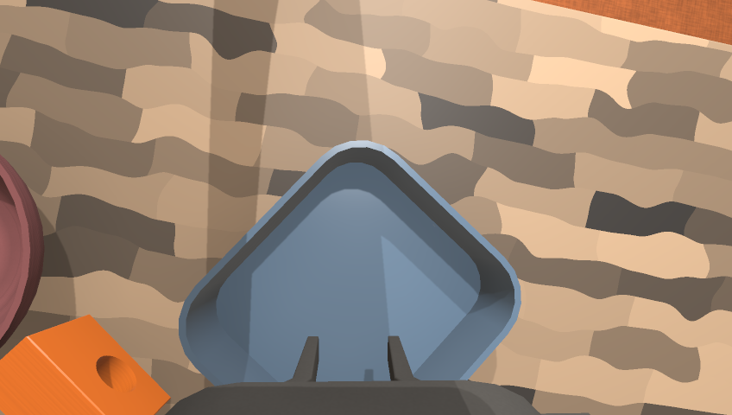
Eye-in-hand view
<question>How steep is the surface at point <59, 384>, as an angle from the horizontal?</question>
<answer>0°</answer>
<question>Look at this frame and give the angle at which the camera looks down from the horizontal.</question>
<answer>85°</answer>
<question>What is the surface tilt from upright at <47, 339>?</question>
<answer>0°</answer>
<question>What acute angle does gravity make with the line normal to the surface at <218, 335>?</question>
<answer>90°</answer>
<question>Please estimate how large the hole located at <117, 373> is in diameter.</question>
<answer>2.3 centimeters</answer>
